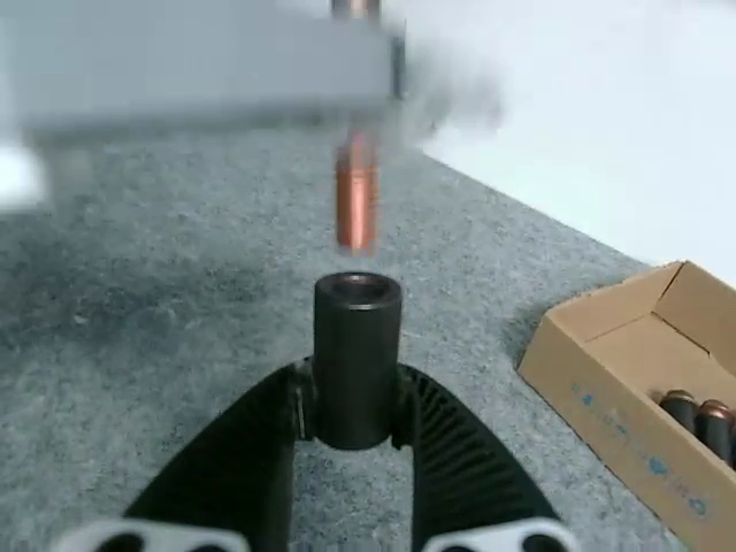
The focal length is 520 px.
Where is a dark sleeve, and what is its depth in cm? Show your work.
Position in the image: (358, 358)
Endpoints: (348, 450), (359, 271)
Size in pixels = √((359 - 348)² + (450 - 271)²) = 179 px
True size ≈ 4.1 cm
Distance from the camera = focal length · true size / size in pixels = 520 · 4.1 / 179 = 11.9 cm
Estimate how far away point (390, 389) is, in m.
0.12
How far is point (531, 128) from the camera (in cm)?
47.3
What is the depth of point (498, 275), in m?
0.40
